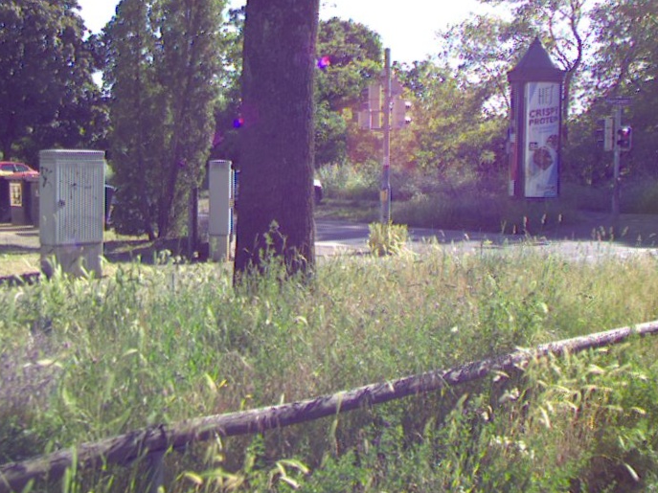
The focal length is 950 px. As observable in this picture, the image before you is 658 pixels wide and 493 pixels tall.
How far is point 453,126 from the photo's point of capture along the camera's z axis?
43.4m

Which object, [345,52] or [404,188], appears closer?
[404,188]

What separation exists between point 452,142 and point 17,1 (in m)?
28.8

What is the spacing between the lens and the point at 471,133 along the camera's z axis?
140 ft

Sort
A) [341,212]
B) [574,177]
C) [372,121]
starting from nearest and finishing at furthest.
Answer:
[372,121]
[341,212]
[574,177]

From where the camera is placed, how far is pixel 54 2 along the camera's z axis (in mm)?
53529

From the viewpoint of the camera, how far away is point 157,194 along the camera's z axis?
1625 centimetres

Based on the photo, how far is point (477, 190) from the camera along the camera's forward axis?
102ft

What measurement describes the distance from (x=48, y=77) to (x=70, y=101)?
8.89ft

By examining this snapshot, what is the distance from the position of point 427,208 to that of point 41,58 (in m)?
30.5

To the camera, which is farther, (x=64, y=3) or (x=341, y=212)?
(x=64, y=3)

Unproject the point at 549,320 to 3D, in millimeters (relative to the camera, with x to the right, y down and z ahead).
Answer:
(1286, 419, 6187)

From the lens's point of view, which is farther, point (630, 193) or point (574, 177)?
point (574, 177)

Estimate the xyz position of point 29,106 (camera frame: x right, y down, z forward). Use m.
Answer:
(-17.11, -7.67, 52.28)

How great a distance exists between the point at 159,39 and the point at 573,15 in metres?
29.1

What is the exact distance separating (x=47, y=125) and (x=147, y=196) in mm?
39701

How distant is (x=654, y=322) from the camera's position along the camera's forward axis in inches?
240

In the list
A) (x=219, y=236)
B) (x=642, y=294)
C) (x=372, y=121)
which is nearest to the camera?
(x=219, y=236)

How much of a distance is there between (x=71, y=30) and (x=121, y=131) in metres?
41.2

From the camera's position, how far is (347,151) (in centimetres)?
4678

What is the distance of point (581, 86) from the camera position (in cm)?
3741

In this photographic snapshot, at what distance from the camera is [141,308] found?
19.4 ft

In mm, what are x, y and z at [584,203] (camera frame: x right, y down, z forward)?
(8427, -1496, 34665)
